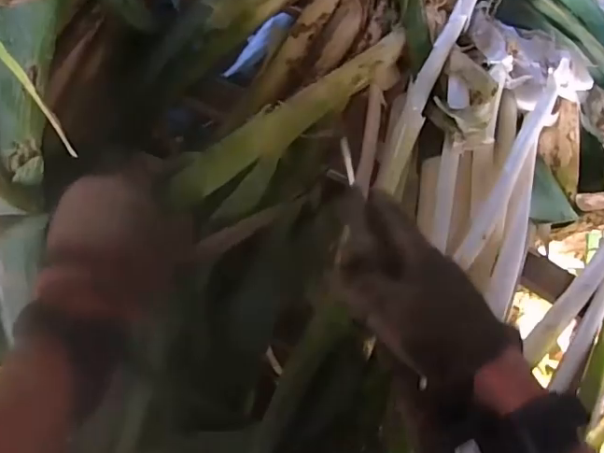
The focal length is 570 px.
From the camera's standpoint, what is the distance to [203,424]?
431 mm

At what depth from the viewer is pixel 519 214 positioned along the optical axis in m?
0.507

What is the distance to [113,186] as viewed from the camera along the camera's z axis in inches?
13.81

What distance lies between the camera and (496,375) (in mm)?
315

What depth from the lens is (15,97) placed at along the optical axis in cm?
32.0

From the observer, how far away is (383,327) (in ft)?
1.120

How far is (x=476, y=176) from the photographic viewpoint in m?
0.524

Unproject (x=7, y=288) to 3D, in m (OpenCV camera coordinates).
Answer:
(-0.196, 0.039, 0.346)

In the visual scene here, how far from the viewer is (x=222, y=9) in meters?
0.531

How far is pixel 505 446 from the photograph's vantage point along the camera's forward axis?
311mm
